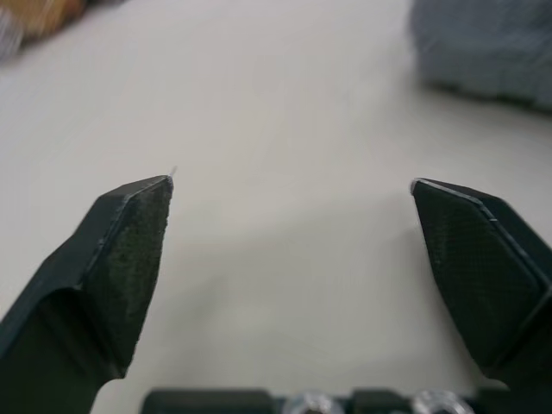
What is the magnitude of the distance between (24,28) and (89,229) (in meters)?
0.353

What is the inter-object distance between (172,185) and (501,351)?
89mm

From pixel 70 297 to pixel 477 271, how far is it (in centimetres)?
7.7

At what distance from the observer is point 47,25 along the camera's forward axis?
1.009 ft

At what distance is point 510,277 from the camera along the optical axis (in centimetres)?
6.0

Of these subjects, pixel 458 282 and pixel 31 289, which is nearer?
pixel 31 289

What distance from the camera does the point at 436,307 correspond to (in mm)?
91

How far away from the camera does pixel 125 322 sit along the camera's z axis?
67mm

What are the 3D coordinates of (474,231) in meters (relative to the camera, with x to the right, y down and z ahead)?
(0.041, 0.005, 0.070)

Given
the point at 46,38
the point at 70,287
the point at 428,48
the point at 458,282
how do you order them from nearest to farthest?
the point at 70,287, the point at 458,282, the point at 428,48, the point at 46,38

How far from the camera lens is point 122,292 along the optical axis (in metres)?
0.066

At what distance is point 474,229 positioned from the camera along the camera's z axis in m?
0.070

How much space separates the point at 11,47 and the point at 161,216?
0.342 m

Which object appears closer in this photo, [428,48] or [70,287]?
[70,287]

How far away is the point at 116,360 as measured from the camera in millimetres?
66

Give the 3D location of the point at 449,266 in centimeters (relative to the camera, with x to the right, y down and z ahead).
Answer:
(4.1, 1.4, 8.0)

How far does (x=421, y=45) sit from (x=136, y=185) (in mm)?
113

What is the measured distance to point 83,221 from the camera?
6.4 centimetres

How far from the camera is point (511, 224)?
0.211 ft

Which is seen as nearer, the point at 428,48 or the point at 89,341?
the point at 89,341

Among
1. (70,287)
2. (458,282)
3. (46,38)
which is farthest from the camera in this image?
(46,38)

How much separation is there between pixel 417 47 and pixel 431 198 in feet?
0.239

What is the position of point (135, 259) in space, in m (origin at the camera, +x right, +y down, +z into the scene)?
(-0.030, 0.011, 0.071)
